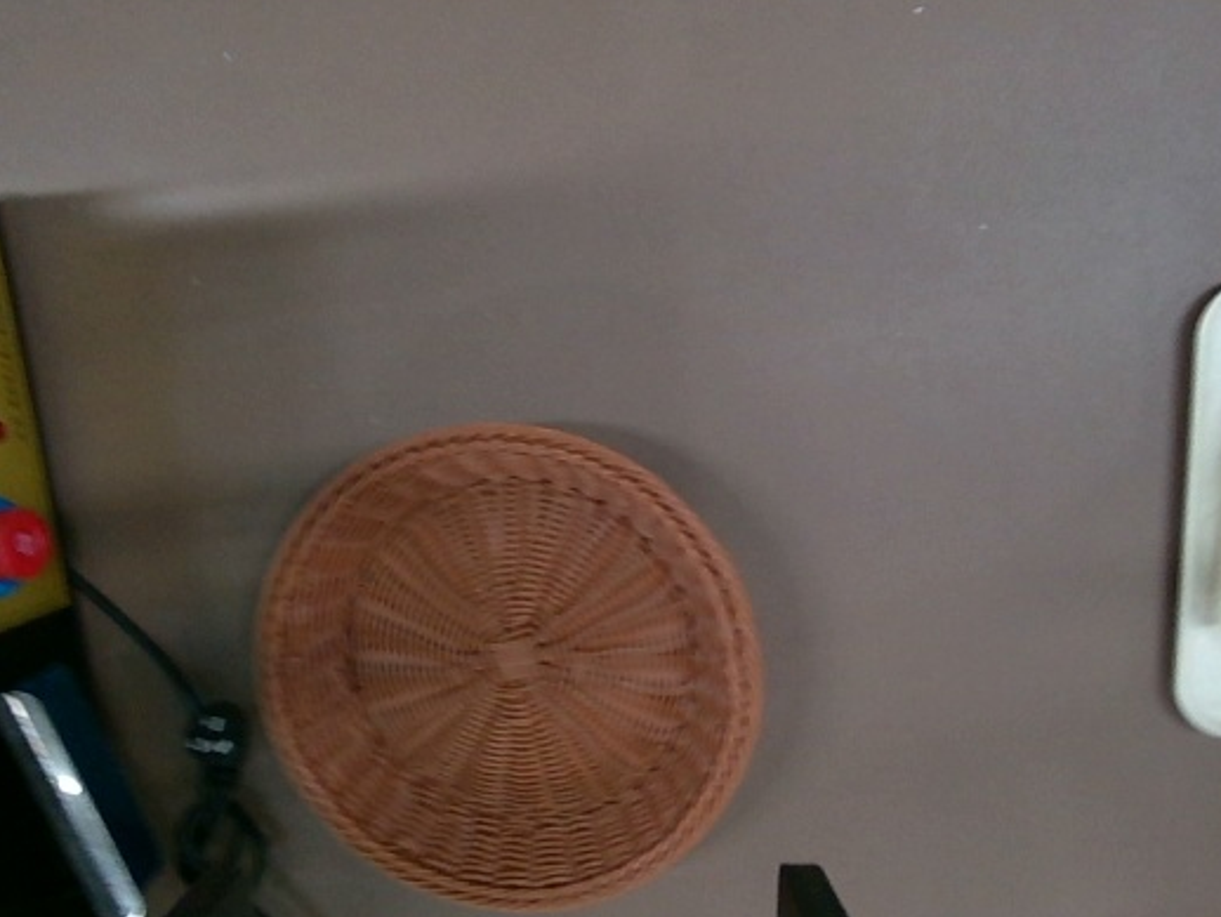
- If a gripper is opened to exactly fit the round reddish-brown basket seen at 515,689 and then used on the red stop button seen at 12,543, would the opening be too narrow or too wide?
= too wide
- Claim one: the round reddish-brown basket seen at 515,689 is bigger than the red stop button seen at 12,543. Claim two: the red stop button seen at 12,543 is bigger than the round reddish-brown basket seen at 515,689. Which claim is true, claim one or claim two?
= claim one
